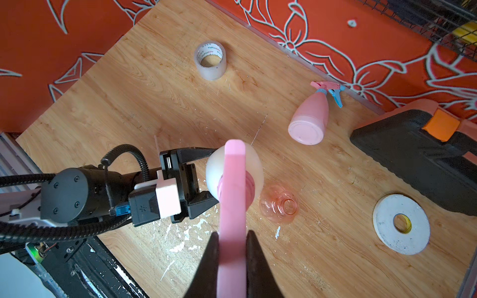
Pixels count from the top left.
[request] How far forward must the end effector still travel before its fingertips draw level with the pink bottle at 307,127? In m, please.
[reply] 0.31 m.
[request] gripper to the pink bottle at 307,127: go left or go right?
[reply] Right.
